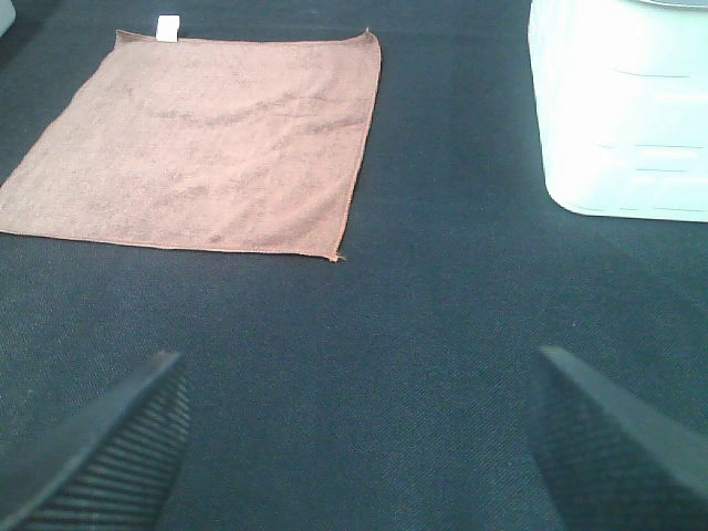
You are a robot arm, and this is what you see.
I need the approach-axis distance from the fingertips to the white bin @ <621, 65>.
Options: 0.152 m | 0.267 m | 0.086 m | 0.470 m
0.267 m

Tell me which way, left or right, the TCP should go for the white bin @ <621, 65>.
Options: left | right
right

